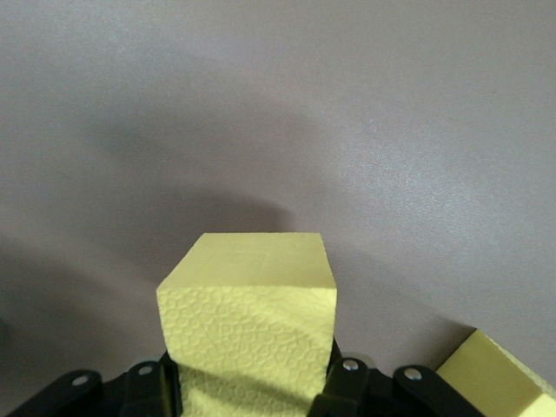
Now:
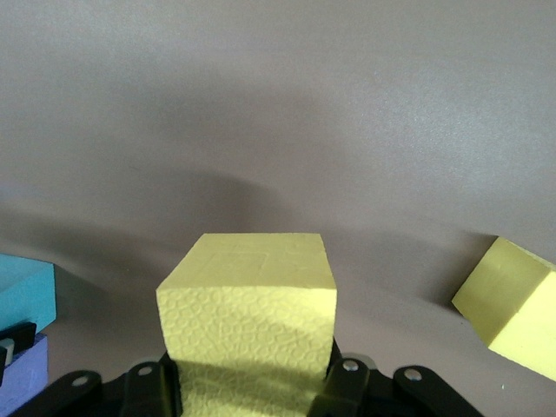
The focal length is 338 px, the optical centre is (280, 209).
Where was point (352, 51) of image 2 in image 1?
[349, 91]
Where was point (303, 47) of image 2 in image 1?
[294, 75]
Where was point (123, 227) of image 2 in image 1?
[34, 244]
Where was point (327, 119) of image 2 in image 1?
[308, 162]
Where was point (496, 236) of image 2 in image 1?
[474, 328]
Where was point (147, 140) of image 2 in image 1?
[85, 144]
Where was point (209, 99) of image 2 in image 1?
[172, 111]
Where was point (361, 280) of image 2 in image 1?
hidden
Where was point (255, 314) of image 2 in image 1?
moved
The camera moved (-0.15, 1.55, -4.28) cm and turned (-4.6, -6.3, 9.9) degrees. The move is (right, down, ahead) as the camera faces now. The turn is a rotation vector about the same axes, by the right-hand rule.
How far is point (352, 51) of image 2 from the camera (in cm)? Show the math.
Same point in image 1: (349, 91)
Lens distortion: small
Without the rotation = (349, 91) rotated by (4.6, 6.3, -9.9) degrees = (366, 42)
Parallax in x = 366 - 352 = 14 px
Pixels from centre = 366 - 280 = 86 px
Depth = (focal length * move right - pixels from centre * move ahead) / parallax = (338 * (-0.15) - 86 * (-4.28)) / 14 = (-50.7 - (-368.08)) / 14 = 317.38 / 14 = 22.7 cm
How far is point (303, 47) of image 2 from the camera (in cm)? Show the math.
Same point in image 1: (294, 75)
Lens distortion: small
Without the rotation = (294, 75) rotated by (4.6, 6.3, -9.9) degrees = (306, 38)
Parallax in y = 38 - 47 = -9 px, too small to triangulate
Estimated depth: about 23.1 cm
